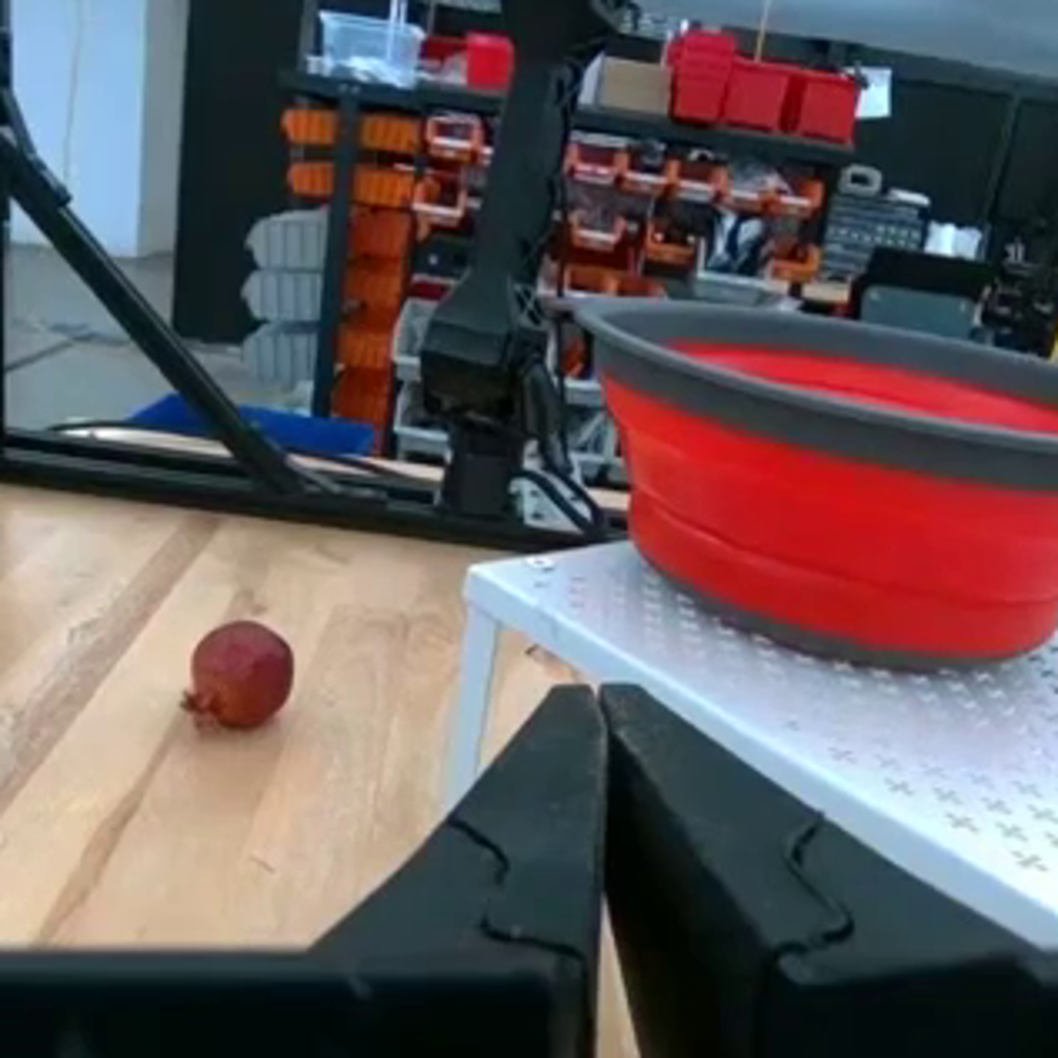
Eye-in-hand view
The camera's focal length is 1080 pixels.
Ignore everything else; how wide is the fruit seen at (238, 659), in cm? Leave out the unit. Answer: 4.5
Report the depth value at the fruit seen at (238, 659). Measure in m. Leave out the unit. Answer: 0.487
